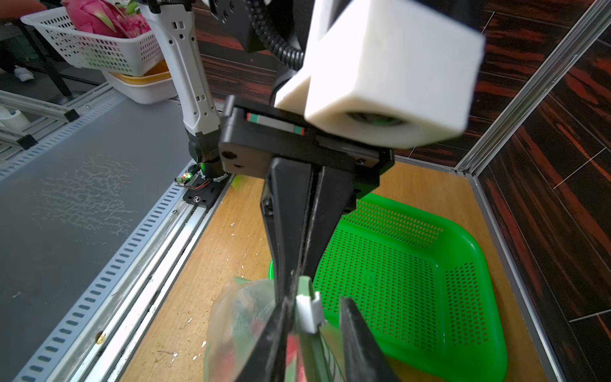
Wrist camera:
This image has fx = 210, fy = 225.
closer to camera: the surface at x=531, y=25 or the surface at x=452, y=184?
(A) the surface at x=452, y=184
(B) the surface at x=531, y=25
B
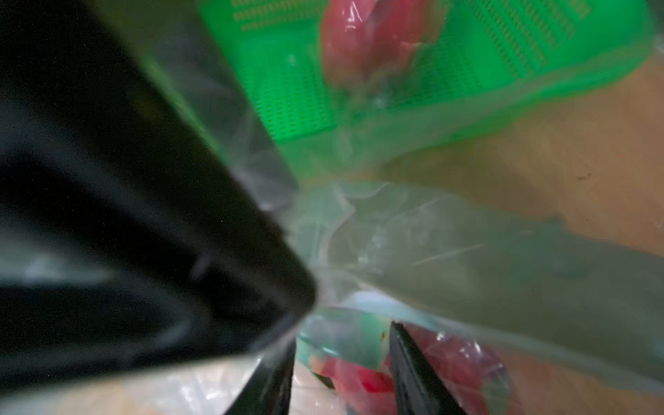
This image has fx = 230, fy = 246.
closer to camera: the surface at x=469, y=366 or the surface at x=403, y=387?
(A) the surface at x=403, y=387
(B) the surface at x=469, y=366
A
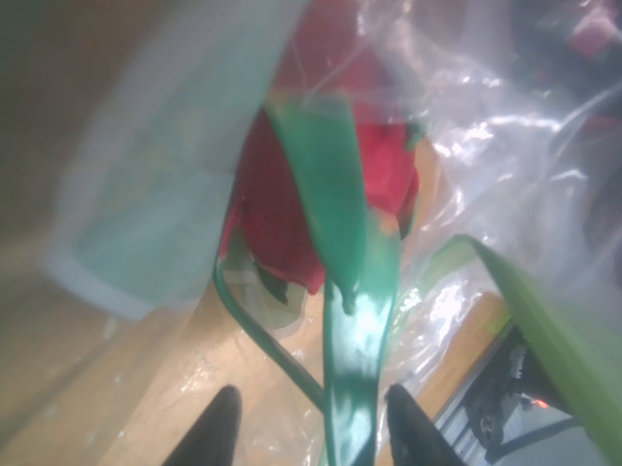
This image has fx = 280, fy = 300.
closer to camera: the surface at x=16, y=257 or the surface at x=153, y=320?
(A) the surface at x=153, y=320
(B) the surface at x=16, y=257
B
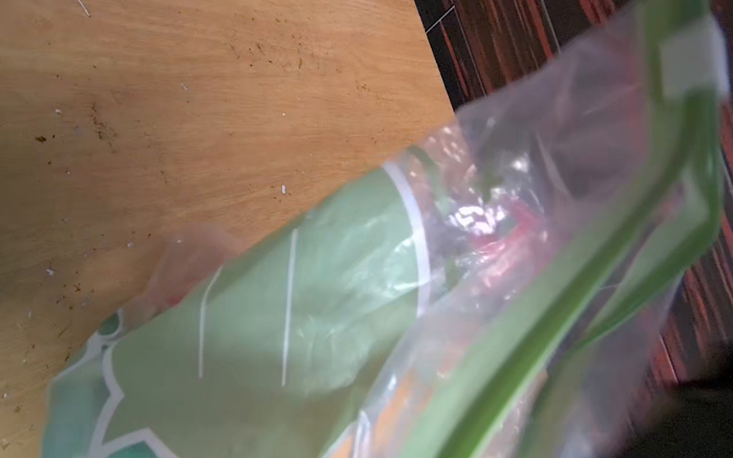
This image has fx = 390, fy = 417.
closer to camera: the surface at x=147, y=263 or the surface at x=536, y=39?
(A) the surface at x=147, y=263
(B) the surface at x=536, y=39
A
